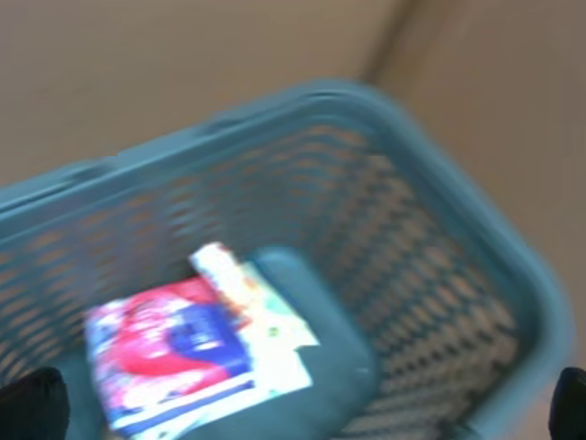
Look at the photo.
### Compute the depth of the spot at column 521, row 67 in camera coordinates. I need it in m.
0.554 m

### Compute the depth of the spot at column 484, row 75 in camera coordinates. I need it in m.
0.599 m

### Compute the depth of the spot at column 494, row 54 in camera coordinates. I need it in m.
0.577 m

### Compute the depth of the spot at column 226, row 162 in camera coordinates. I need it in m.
0.397 m

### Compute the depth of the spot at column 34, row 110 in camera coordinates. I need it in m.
0.462 m

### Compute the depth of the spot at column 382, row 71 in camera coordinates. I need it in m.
0.745 m

